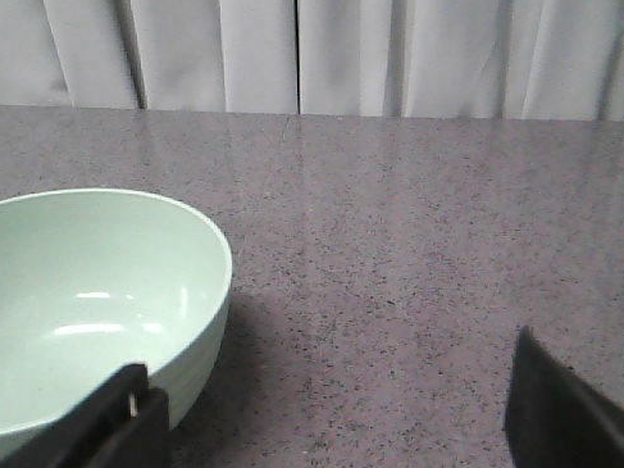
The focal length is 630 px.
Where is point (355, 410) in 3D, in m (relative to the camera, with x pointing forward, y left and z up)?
(0.375, -0.026, -0.105)

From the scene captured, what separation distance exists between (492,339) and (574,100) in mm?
423

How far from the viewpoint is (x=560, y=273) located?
0.49 metres

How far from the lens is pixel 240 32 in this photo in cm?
72.6

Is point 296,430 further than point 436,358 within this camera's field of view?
No

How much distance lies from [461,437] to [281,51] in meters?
0.51

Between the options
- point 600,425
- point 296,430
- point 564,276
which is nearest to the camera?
point 600,425

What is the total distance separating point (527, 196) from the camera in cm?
59.1

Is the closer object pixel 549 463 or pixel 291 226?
pixel 549 463

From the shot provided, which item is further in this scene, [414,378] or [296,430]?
[414,378]

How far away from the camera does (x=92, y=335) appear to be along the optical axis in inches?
16.17

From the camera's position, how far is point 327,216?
1.860ft

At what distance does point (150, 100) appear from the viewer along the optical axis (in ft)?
2.57

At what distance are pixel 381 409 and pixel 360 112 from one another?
473 millimetres

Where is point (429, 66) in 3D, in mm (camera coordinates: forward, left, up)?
(724, -136, 193)

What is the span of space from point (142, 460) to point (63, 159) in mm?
624

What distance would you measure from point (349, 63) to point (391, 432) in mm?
492

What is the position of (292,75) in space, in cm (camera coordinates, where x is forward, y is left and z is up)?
(75.0, 2.3, 18.9)

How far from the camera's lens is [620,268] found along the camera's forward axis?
1.613 ft

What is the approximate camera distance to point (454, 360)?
409mm

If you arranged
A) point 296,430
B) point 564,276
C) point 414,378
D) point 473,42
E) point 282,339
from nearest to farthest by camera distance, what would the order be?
1. point 296,430
2. point 414,378
3. point 282,339
4. point 564,276
5. point 473,42

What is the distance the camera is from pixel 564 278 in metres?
0.48

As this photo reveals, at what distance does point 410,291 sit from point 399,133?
295 mm
